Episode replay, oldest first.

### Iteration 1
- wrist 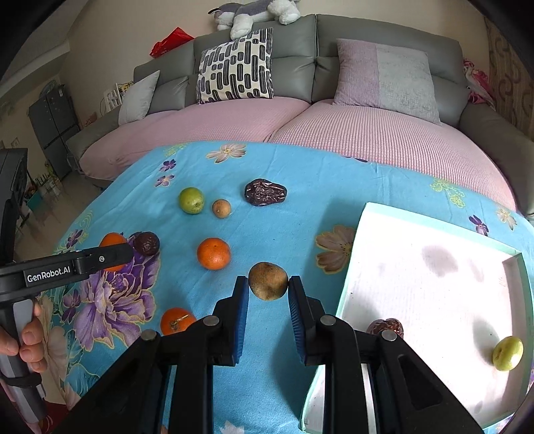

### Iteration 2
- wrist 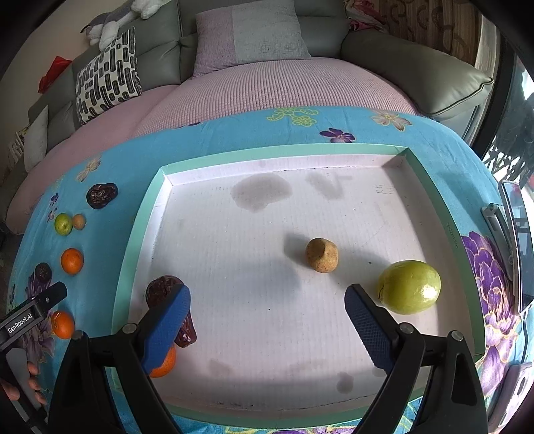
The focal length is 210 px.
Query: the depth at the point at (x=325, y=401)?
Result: ~10.1cm
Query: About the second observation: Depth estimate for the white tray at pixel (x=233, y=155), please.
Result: ~20.1cm
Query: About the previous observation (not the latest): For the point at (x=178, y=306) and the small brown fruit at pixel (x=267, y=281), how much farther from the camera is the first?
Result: ~6.8cm
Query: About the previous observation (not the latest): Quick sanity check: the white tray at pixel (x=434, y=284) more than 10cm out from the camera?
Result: yes
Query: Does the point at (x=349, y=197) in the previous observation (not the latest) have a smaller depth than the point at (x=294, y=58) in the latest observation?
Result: yes
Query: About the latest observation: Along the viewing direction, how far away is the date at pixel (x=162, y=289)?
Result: ~12.8cm
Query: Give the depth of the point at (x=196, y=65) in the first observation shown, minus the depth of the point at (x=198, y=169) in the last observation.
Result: 74.1cm
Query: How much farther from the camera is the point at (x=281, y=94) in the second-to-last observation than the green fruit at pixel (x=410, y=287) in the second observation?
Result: 69.1cm
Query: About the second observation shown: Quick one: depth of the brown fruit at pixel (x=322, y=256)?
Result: ~13.5cm
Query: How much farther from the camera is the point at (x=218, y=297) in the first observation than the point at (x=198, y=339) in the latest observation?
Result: 5.9cm
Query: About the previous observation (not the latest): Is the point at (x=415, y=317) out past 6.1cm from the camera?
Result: yes
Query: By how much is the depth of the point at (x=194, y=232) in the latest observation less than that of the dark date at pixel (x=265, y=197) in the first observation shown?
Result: 7.9cm
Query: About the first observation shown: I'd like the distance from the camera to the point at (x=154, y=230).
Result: ~27.2cm
